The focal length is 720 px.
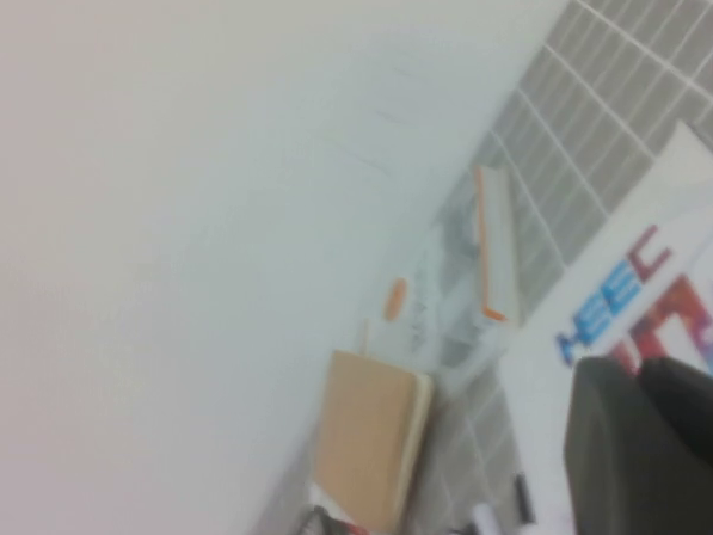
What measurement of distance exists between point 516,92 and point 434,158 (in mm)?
113

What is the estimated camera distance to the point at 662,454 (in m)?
0.083

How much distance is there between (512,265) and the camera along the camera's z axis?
1.883 ft

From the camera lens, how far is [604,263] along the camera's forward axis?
448mm

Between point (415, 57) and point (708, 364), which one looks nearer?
point (708, 364)

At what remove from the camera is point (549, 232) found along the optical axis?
544 mm

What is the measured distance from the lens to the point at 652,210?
422 millimetres

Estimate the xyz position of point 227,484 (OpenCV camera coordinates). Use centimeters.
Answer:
(-18.2, 30.7, 102.1)

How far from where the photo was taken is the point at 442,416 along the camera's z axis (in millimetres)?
603

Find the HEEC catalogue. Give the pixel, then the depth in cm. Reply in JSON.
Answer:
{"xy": [649, 287], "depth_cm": 40.1}

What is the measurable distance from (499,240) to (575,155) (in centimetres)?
9.0

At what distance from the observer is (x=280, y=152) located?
77.7 centimetres

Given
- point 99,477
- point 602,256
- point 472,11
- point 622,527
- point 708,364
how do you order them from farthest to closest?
1. point 99,477
2. point 472,11
3. point 602,256
4. point 708,364
5. point 622,527

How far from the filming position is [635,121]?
49.0 centimetres

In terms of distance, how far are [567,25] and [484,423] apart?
37.3 cm

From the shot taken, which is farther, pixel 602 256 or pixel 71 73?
pixel 71 73

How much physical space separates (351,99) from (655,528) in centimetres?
71.3

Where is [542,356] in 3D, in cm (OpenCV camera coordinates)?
(12.3, 5.9, 47.7)
